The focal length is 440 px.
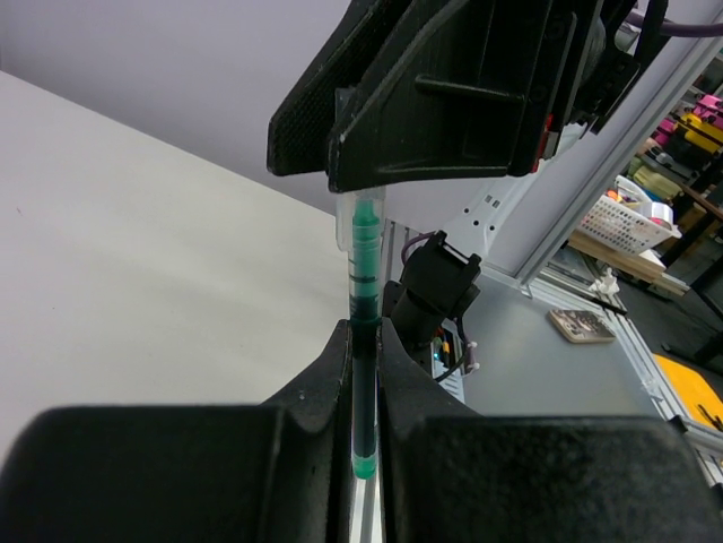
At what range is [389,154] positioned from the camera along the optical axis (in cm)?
10.9

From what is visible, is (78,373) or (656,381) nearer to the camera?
(78,373)

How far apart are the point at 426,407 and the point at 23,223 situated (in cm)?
55.5

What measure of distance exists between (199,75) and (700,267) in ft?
15.748

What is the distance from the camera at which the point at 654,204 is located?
97.8 cm

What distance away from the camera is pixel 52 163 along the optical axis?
567mm

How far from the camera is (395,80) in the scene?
0.102 metres

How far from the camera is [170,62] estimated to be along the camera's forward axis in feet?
2.353

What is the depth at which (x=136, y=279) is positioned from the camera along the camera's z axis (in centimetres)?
47.9

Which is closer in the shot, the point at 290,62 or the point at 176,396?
the point at 176,396

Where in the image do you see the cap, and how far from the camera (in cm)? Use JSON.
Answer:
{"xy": [362, 221], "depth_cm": 12.0}

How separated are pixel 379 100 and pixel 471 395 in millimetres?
518

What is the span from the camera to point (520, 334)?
729 millimetres

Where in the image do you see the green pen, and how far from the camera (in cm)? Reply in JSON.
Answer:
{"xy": [363, 300], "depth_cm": 13.5}

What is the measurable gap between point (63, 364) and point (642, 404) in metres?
0.798

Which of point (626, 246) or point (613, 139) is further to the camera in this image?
point (626, 246)

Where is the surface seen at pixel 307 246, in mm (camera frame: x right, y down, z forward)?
(-90, -41, 667)

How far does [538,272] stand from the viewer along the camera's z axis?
0.872m

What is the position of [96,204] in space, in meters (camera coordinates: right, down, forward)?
(-0.335, -0.085, 0.542)
